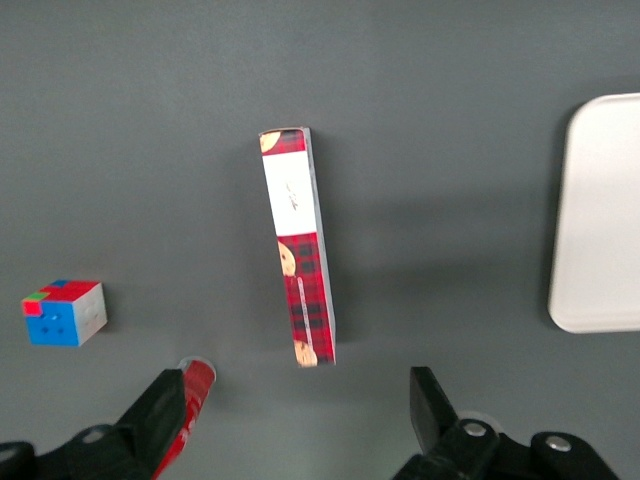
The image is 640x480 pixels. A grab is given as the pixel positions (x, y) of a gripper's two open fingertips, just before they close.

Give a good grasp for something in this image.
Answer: [[34, 288], [103, 331]]

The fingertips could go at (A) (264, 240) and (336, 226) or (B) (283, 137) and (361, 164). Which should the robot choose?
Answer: A

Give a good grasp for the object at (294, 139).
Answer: [[273, 252], [331, 246]]

